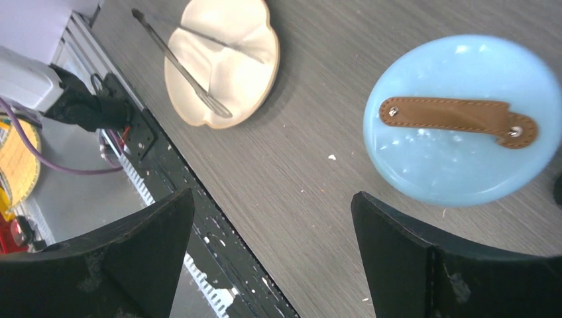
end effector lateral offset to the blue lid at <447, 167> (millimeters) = right by 107
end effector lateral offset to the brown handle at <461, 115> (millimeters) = right by 103
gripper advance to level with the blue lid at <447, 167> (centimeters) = 3
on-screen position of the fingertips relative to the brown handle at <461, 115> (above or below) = below
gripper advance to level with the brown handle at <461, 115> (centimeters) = 4
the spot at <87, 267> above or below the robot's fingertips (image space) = below
